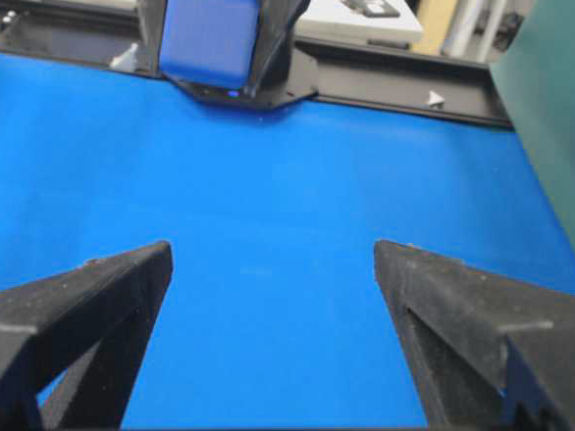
(1) Say the depth of the spot at pixel [511, 131].
A) 1888 mm B) 1239 mm C) 533 mm D) 813 mm
Solution: D)
(2) Please report the distance between the lens and the spot at pixel [58, 153].
A) 611 mm B) 316 mm
Solution: A)
(3) So how far is the spot at pixel [218, 177] from the spot at pixel [437, 136]?
A) 605 mm B) 289 mm
Solution: B)
